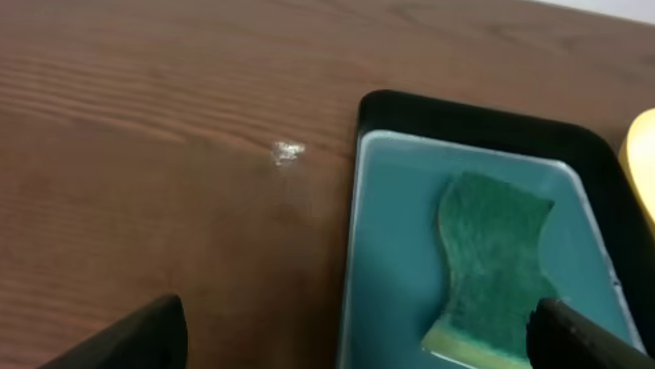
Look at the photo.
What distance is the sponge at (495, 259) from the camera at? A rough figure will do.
around 9in
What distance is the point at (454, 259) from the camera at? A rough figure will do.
around 9in
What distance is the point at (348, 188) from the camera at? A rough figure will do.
around 12in
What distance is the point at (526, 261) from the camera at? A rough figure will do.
around 9in
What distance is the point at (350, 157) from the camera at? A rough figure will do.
around 12in
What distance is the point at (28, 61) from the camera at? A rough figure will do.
around 13in
